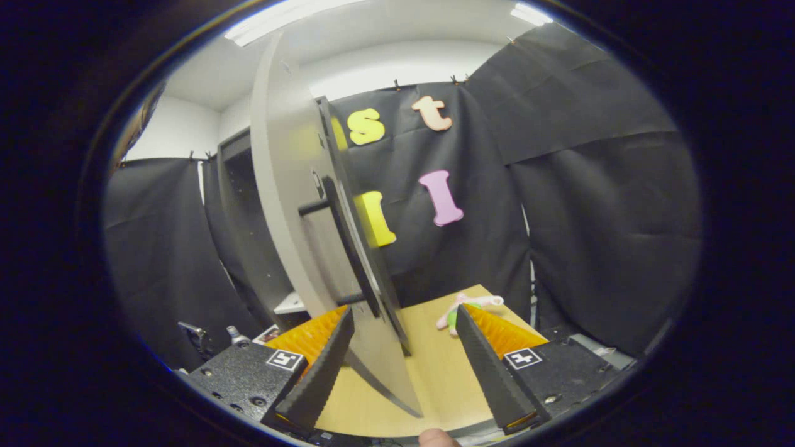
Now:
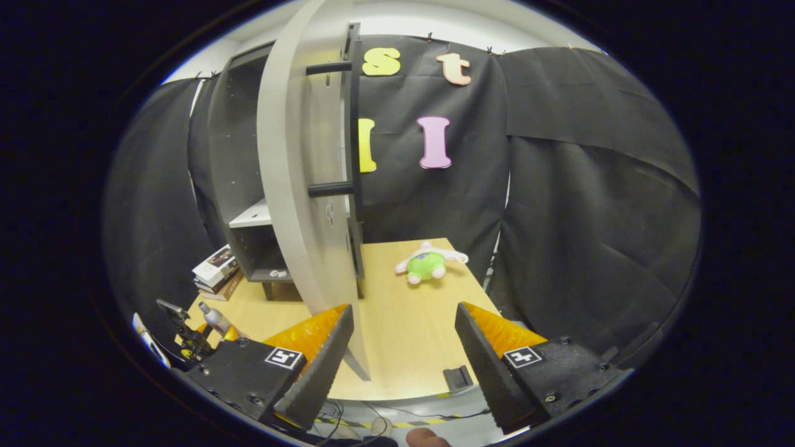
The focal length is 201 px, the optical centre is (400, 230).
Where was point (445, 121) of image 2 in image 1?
[444, 173]
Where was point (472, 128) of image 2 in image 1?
[470, 171]
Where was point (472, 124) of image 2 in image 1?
[469, 166]
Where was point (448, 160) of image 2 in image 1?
[459, 210]
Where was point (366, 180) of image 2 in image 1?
[389, 252]
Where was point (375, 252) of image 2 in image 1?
[414, 314]
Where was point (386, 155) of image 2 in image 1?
[401, 223]
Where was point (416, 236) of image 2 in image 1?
[450, 291]
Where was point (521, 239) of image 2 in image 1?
[553, 262]
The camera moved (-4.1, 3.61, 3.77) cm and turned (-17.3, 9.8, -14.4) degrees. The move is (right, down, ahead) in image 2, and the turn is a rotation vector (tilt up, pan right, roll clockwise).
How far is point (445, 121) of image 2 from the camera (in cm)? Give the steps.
Match in image 1: (444, 173)
Lens distortion: too large to triangulate
Depth ≈ 80.8 cm
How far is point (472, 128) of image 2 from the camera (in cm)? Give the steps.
Match in image 1: (470, 171)
Lens distortion: too large to triangulate
Depth ≈ 82.8 cm
